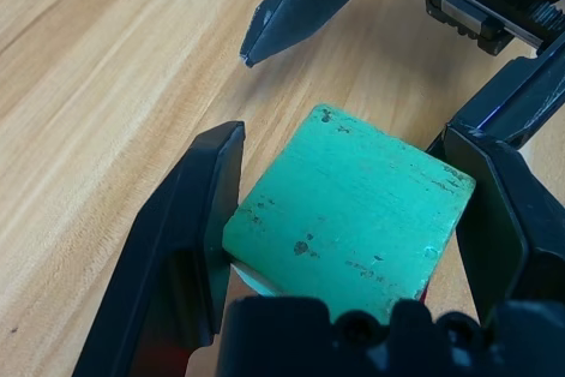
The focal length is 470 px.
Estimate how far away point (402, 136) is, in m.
0.219
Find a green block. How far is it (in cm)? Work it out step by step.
Location: (349, 211)
Edges: (259, 180), (434, 269)
Apparent span = √((434 − 259)² + (269 − 180)²) = 196 px
Real span ≈ 3.9 cm
Depth = focal length × real span ÷ apparent span = 470 × 3.9 ÷ 196 = 9.4 cm
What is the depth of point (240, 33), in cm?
25.1
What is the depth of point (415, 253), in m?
0.089
